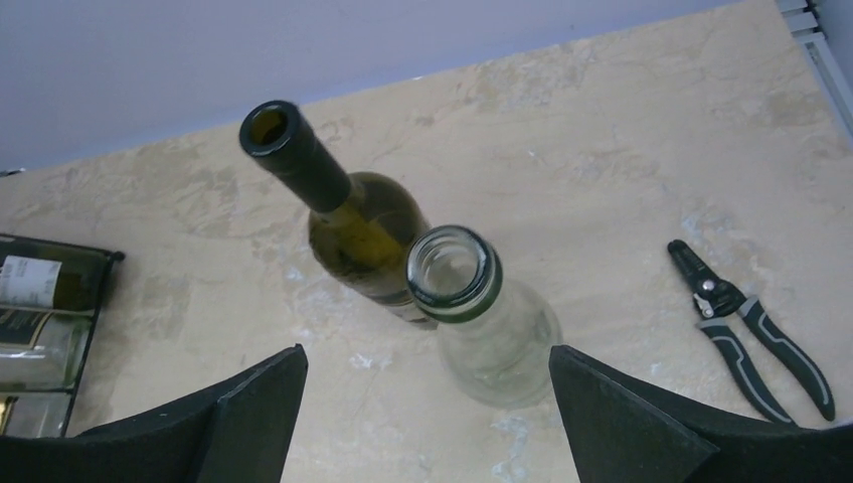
The remaining forward travel before the fingers are even with the dark bottle at pixel <342, 216> is 10.4 centimetres.
Relative to the gripper, the dark bottle at pixel <342, 216> is on the left.
